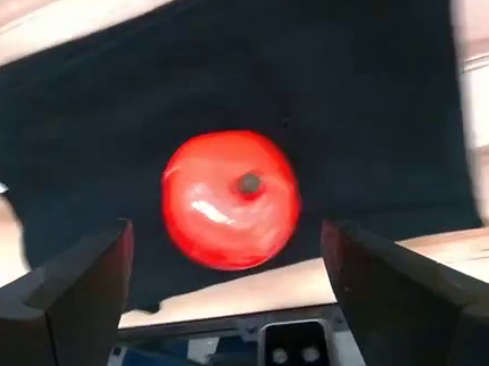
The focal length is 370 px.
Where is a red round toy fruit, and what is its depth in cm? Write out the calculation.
Pixel: (229, 180)
Edge pixels: (230, 131), (230, 269)
Span in the image = 269 − 131 = 138 px
Actual span ≈ 5.8 cm
Distance = focal length × actual span ÷ span in the image = 370 × 5.8 ÷ 138 = 15.6 cm
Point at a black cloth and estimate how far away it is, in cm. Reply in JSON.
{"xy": [299, 55], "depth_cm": 14.5}
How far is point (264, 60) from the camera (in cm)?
14.9
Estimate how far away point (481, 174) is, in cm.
17.1
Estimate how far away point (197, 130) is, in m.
0.169
